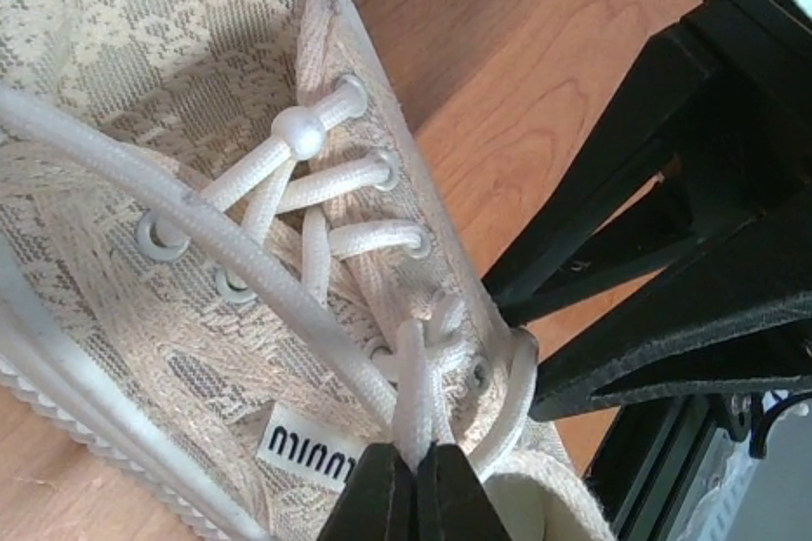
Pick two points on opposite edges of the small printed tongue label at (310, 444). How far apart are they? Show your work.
Physical span ~ 1.0 cm
Opposite edges: (296, 475), (320, 423)
Span in the image = sqrt((320 - 296)**2 + (475 - 423)**2) = 57 px
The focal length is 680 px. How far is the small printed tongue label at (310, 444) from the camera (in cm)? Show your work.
Distance = focal length * physical span / span in the image = 680 * 1.0 / 57 = 11.9 cm
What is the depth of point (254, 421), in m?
0.124
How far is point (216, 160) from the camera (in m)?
0.135
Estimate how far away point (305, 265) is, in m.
0.126
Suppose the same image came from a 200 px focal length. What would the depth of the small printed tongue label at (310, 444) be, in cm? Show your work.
Distance = focal length * physical span / span in the image = 200 * 1.0 / 57 = 3.5 cm
